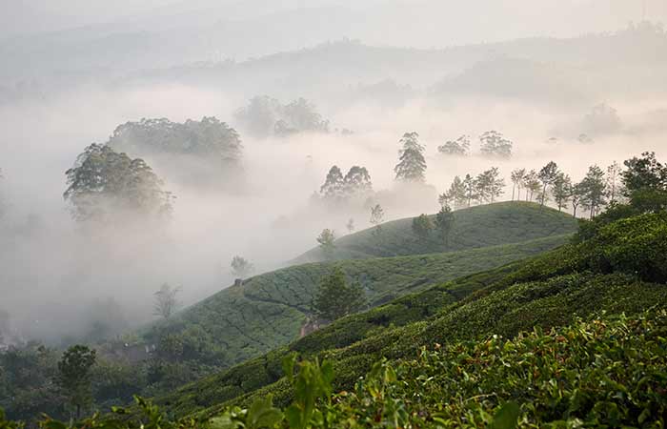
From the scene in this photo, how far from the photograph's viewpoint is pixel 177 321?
69000mm

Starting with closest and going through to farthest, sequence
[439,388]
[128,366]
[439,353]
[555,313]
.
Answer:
[439,388] → [439,353] → [555,313] → [128,366]

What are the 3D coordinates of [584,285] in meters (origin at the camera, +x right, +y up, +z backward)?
(8.42, -2.38, -13.84)

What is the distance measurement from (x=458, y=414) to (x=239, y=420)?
1701mm

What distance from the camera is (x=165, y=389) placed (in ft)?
149

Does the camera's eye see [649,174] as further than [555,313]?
Yes

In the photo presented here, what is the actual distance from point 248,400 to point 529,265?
48.9ft

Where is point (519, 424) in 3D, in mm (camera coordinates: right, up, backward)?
(1190, -1342, -2637)

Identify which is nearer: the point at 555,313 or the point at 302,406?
the point at 302,406

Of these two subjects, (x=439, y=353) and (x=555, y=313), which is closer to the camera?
(x=439, y=353)

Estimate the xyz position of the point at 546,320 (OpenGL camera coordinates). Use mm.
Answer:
(5873, -2930, -11383)

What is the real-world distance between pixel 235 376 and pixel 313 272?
4584cm

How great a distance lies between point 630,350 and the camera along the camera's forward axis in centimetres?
371

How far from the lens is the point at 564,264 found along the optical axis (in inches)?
662

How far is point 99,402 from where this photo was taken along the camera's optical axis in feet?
149

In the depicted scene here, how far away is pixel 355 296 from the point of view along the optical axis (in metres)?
46.6

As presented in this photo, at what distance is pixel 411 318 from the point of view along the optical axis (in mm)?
24969

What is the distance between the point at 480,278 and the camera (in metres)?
28.9

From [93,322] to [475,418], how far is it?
8941 centimetres

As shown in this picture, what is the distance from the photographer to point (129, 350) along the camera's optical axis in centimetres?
6200

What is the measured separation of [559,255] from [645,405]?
1742 cm

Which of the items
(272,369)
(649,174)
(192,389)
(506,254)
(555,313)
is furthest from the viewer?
(506,254)

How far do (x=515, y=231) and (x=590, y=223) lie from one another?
53.2 meters
